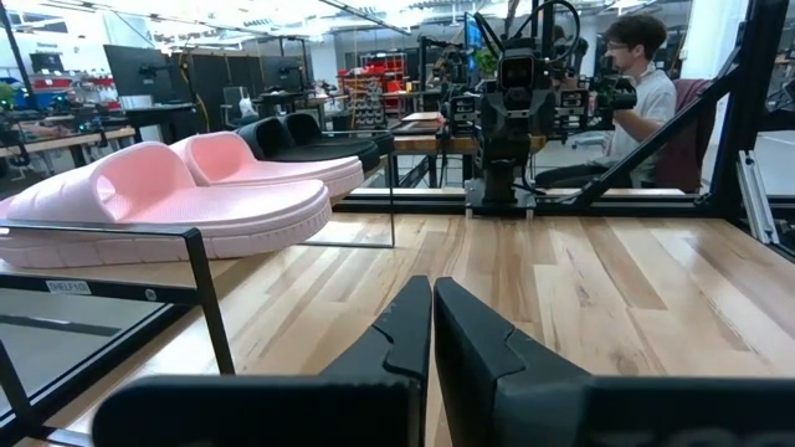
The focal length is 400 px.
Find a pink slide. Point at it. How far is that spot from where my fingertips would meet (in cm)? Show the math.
Where the fingertips would meet: at (437, 297), depth: about 11.0 cm
Pink slide: at (216, 155), depth: about 36.3 cm
Forward = object depth - fingertip depth = 36.3 - 11.0 = 25.3 cm
Right of the fingertips: about -17.6 cm
Down from the fingertips: about -8.4 cm
Total distance = sqrt(forward^2 + right^2 + down^2) = sqrt(25.3^2 + (-17.6)^2 + (-8.4)^2) = 31.9 cm
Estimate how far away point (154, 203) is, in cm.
28.4
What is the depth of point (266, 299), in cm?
51.1
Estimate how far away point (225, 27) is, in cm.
442.9
